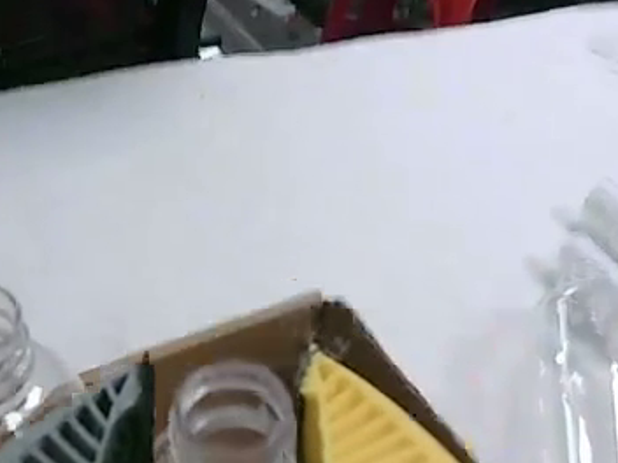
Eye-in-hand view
**Would the spot at pixel column 86, row 132 be more than 40 centimeters from the camera in this shot?**
Nope

**Which of these is closer to the viewer: the spot at pixel column 167, row 293 or the spot at pixel column 515, row 197?**
The spot at pixel column 167, row 293

**Which one is more distant from the lens: the spot at pixel column 418, row 90 or the spot at pixel column 14, row 102?**
The spot at pixel column 418, row 90

**What's the distance to the spot at pixel column 100, row 156 from the camera position (cm)?**
32.3 centimeters

**I want to know how far the spot at pixel column 167, row 293 is from the spot at pixel column 100, row 156. (in cm)**
7.6 centimeters

**What's the distance to the spot at pixel column 67, row 256 from the camera position (cm)?**
28.2 centimeters

**Can you estimate how far the spot at pixel column 515, row 197 is from the spot at pixel column 86, row 132 (cm)?**
18.9 centimeters

